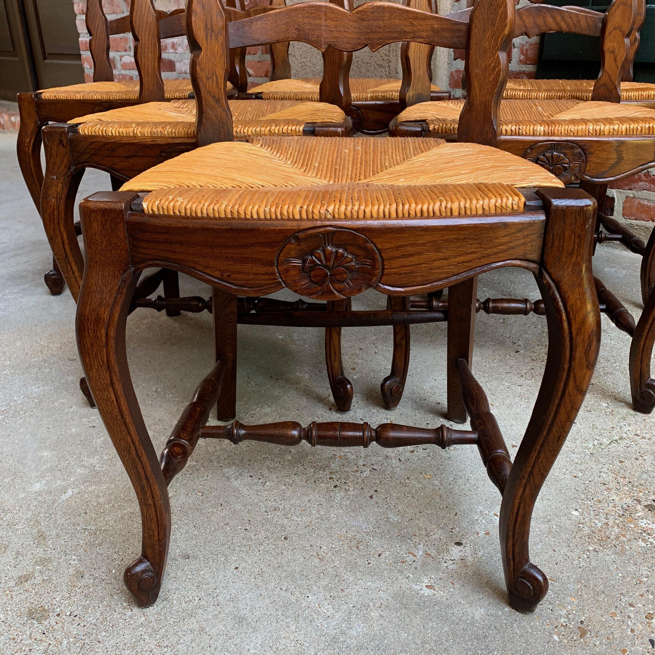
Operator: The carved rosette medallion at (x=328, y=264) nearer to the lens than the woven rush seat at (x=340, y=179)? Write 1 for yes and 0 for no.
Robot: 1
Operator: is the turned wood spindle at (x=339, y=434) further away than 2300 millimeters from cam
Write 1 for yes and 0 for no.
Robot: 0
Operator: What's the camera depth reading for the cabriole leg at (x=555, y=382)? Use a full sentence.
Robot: From the viewpoint of this photo, the cabriole leg at (x=555, y=382) is 931 millimeters away.
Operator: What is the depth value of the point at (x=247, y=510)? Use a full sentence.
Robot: Measured from the camera, the point at (x=247, y=510) is 1180 millimeters away.
